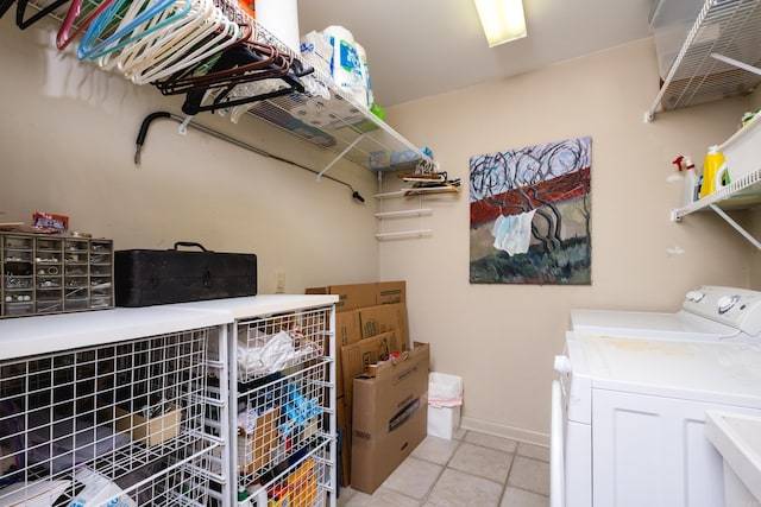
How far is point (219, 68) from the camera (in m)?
1.059
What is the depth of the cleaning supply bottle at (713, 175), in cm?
151.1
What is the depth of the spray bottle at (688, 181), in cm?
179.6
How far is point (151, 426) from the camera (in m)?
0.896
